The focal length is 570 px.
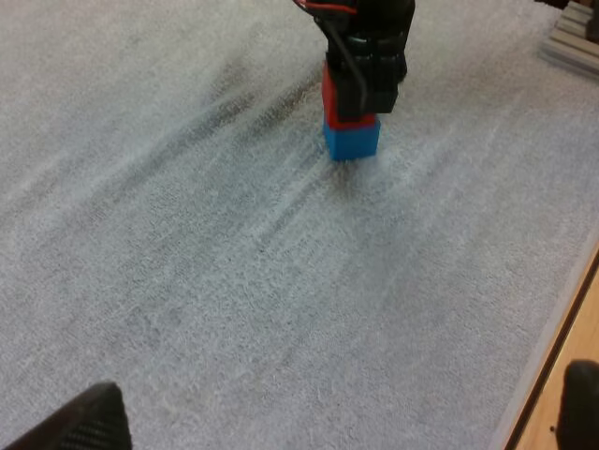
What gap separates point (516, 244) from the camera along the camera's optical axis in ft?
1.410

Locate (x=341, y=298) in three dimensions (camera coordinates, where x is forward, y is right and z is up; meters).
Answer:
(0.409, 0.021, -0.046)

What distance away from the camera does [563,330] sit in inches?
15.47

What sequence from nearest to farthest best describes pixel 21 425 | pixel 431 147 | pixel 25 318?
pixel 21 425 < pixel 25 318 < pixel 431 147

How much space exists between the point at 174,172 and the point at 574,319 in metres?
0.325

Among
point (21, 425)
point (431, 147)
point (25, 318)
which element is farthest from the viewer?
point (431, 147)

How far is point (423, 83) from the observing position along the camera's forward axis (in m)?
0.523

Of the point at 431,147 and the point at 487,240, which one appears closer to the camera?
the point at 487,240

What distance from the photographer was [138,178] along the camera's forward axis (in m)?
0.473

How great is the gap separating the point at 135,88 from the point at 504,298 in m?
0.369

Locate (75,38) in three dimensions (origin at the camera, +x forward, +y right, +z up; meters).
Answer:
(0.567, -0.233, 0.193)

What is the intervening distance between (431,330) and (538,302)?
80 millimetres

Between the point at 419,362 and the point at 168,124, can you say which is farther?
the point at 168,124

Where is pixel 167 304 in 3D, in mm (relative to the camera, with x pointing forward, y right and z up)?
(409, -103, -49)

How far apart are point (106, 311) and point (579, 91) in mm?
440

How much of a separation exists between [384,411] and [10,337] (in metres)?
0.260

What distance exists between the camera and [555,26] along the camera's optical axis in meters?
0.562

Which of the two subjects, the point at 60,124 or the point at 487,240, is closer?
the point at 487,240

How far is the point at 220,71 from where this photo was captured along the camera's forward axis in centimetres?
53.9

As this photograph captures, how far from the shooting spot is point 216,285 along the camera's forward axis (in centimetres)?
41.7

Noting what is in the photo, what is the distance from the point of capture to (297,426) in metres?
0.360

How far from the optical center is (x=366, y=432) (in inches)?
14.06

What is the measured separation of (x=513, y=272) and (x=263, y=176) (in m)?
0.209
